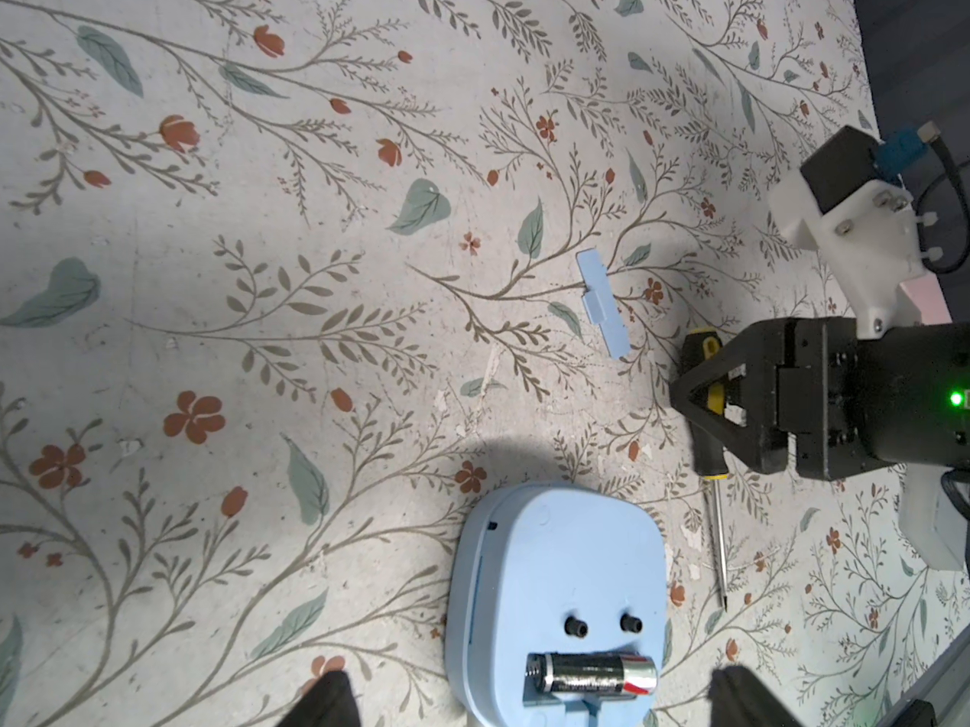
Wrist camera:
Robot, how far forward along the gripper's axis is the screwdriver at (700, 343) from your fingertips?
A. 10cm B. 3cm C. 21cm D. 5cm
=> C
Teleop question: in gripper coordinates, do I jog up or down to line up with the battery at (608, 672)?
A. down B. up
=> A
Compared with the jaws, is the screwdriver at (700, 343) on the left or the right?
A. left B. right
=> B
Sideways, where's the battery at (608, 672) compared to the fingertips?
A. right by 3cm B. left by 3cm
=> A
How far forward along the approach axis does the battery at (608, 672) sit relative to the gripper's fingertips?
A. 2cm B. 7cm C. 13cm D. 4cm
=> B
